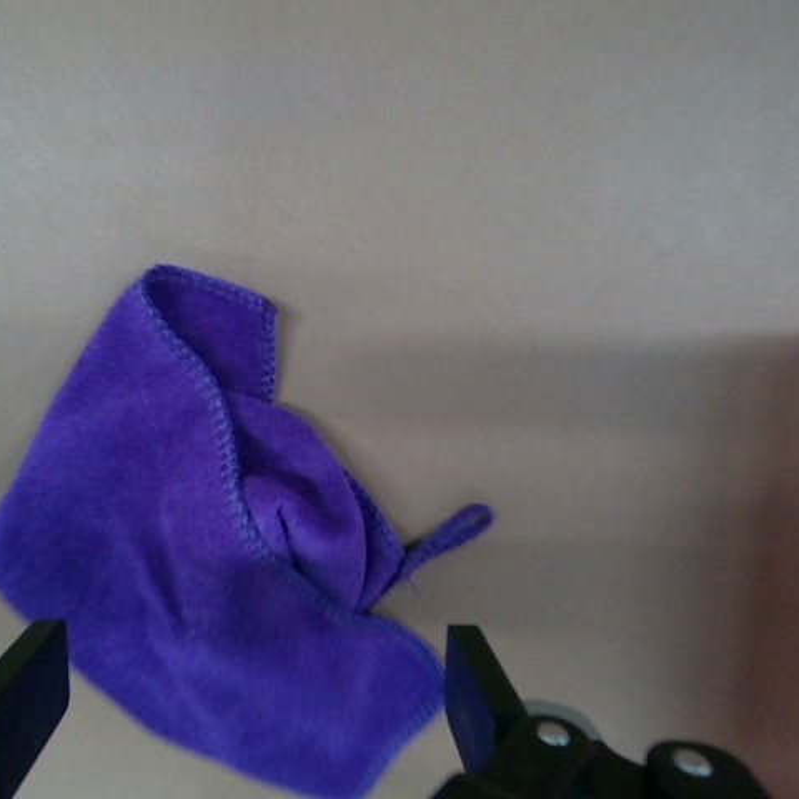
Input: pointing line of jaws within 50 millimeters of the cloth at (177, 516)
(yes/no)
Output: yes
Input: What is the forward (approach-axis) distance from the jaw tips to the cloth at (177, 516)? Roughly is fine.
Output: 6 centimeters
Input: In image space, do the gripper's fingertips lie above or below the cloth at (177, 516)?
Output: below
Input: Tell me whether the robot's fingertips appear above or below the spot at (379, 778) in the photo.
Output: above
